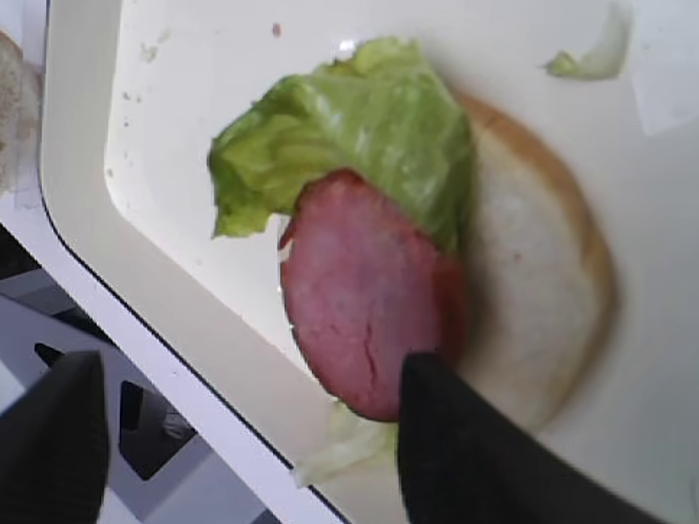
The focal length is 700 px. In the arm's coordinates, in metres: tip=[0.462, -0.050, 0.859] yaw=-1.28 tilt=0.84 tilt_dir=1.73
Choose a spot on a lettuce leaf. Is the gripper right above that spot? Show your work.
Lettuce leaf: at (373, 113)
Spot straight below the gripper: (431, 320)
Gap right in the picture ≈ -0.014 m
Gap up in the picture ≈ 0.045 m
Picture right, in the arm's axes = (cos(yaw), sin(yaw)) = (cos(-1.28), sin(-1.28)) = (0.287, -0.958)
Picture up, in the arm's axes = (-sin(yaw), cos(yaw)) = (0.958, 0.287)
Move = gap right * picture right + gap up * picture up = -0.014 * (0.287, -0.958) + 0.045 * (0.958, 0.287) = (0.039, 0.026) m
Goal = tip + move = (0.462, -0.050) + (0.039, 0.026) = (0.501, -0.024) m
Length of the move = sqrt(0.039^2 + 0.026^2) = 0.047 m
Lined up (within 0.02 m)? 0.047 >= 0.02, so no
